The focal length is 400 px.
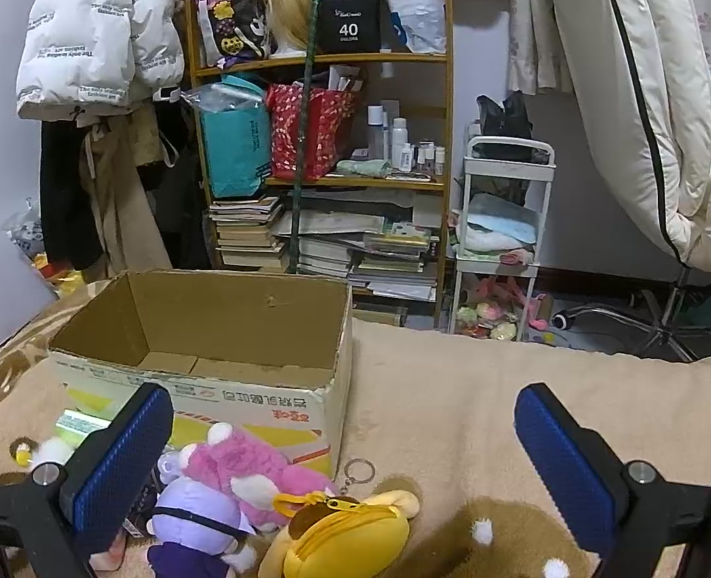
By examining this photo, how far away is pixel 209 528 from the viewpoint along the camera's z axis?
22.7 centimetres

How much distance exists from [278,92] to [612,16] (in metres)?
0.798

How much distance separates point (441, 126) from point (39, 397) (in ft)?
3.811

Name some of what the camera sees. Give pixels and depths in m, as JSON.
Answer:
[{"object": "yellow pouch", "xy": [344, 546], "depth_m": 0.206}, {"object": "white trolley", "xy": [501, 241], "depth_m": 0.872}, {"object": "empty cardboard box", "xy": [216, 366], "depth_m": 0.419}, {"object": "pink plush", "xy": [242, 464], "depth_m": 0.235}, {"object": "brown-flowered blanket", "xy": [503, 425], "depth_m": 0.350}, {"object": "cream recliner chair", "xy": [675, 117], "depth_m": 0.465}]

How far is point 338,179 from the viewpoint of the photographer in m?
1.029

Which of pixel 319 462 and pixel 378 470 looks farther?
pixel 378 470

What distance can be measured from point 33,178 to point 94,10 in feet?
2.133

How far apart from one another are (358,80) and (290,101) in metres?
0.199

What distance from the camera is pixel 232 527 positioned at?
241 mm

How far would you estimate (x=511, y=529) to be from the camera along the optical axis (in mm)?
255

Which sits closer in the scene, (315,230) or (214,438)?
(214,438)

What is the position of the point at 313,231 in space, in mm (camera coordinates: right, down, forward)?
(-117, -162, 1128)

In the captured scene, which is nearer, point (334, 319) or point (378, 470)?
point (378, 470)

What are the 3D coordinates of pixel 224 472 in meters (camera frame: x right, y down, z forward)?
(-0.086, 0.123, 0.240)

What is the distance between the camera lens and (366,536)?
0.695ft

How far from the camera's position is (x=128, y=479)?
0.245 feet

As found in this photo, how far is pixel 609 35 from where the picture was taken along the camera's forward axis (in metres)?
0.474

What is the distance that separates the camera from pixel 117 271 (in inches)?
44.48
